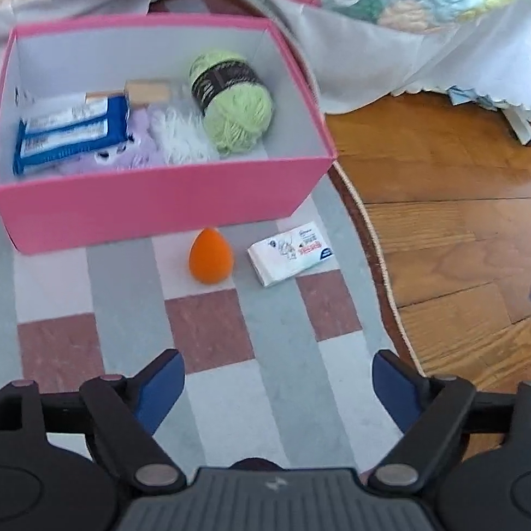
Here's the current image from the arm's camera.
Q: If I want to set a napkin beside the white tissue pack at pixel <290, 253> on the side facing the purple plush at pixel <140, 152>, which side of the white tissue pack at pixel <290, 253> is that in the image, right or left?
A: left
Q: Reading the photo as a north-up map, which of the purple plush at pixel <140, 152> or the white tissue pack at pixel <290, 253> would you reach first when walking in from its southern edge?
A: the white tissue pack
